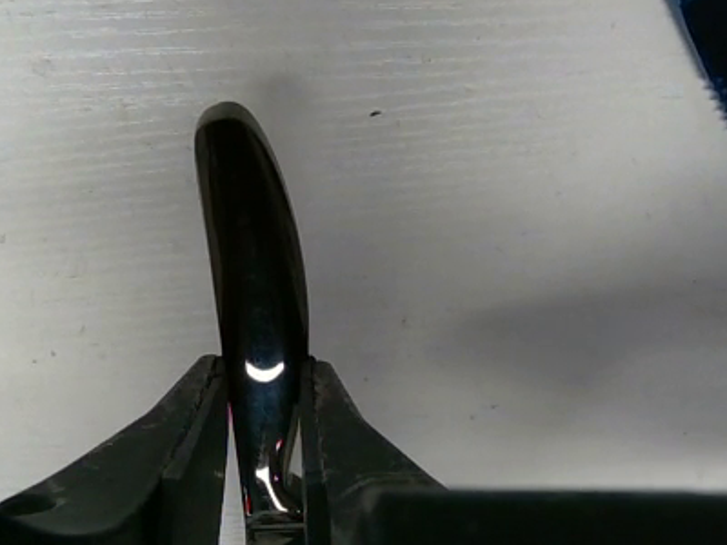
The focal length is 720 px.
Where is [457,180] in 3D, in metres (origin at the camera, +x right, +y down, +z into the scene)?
(0.021, -0.021, 0.167)

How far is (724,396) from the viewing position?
0.695 ft

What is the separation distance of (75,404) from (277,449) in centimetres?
7.8

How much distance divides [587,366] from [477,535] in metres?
0.177

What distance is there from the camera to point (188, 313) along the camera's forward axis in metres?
0.178

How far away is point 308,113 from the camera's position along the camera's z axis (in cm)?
15.5

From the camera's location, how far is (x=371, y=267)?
0.176 metres

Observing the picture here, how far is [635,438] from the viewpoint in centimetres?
21.7

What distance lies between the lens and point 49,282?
16.8 centimetres

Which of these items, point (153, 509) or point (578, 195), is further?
point (578, 195)

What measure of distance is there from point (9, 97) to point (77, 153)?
18 mm

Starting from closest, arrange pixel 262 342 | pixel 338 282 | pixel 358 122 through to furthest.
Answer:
pixel 262 342, pixel 358 122, pixel 338 282

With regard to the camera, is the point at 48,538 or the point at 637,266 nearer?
the point at 48,538

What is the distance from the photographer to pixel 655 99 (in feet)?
0.534

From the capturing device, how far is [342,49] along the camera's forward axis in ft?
0.488

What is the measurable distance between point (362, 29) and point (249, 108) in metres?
0.028

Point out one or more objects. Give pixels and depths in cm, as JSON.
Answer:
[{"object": "knife", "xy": [253, 240], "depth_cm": 12.2}]

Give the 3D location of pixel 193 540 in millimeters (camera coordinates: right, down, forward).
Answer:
(-21, 33, 86)
